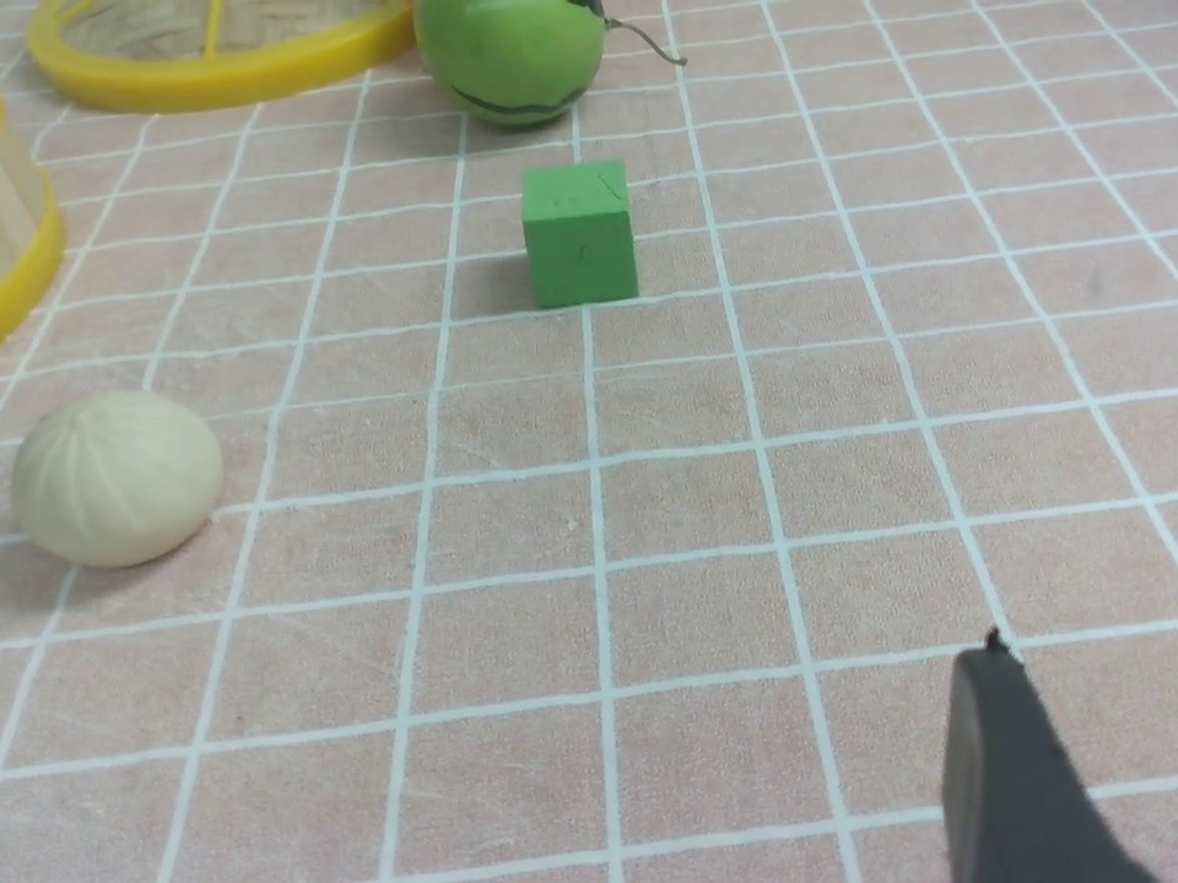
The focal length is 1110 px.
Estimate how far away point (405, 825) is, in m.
0.244
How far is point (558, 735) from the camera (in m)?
0.258
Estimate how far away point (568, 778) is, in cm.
24.9
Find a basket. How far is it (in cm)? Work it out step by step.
Position in the image: (142, 57)
Opposite edges: (33, 57), (394, 57)
Span in the image = 394 - 33 = 361 px
True span ≈ 17.4 cm
Depth = focal length * true span / span in the image = 1110 * 17.4 / 361 = 53.5 cm
